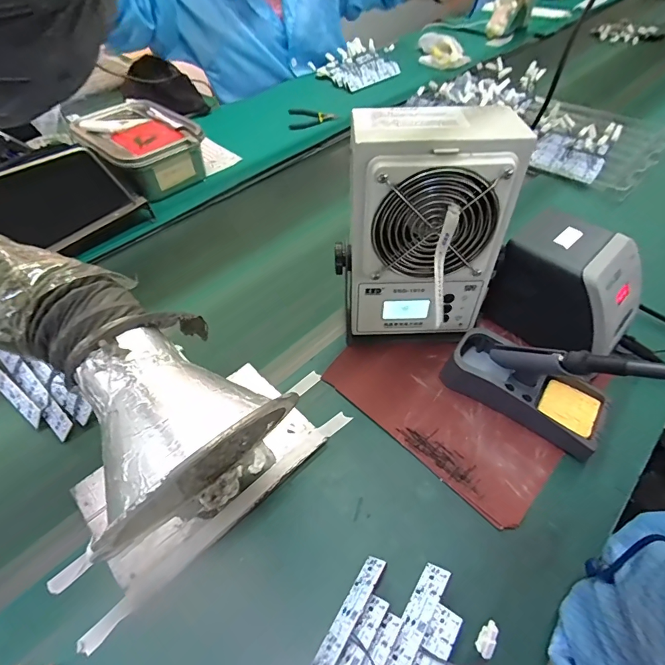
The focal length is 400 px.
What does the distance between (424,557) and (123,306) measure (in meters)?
0.331

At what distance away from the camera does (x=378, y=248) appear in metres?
0.396

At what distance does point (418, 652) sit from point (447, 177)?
383 millimetres

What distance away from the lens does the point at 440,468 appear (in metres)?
0.405

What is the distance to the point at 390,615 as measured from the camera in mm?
316

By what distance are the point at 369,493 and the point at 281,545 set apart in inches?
3.78

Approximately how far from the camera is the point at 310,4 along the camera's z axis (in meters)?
1.155

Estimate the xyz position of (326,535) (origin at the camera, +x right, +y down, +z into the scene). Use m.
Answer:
(-0.005, 0.193, 0.374)

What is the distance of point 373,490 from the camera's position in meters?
0.392

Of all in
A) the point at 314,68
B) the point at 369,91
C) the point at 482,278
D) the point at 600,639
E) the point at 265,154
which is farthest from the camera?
the point at 314,68

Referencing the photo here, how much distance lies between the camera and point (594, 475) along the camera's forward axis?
0.403 meters

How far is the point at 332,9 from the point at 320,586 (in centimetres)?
142.6

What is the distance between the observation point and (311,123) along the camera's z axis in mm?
951

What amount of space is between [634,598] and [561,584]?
12.2 cm

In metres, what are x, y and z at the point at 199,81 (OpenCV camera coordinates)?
(-0.375, -0.707, 1.164)

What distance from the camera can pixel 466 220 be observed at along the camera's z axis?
37.0cm

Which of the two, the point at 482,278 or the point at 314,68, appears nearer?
the point at 482,278

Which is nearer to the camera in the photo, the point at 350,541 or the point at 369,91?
the point at 350,541

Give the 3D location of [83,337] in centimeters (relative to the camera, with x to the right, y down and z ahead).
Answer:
(-18.2, 0.4, 29.7)

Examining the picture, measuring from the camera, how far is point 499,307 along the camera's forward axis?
51.1 cm

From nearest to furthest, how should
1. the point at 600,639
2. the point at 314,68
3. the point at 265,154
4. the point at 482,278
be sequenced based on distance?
the point at 600,639 → the point at 482,278 → the point at 265,154 → the point at 314,68

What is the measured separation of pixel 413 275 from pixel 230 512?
0.960 ft
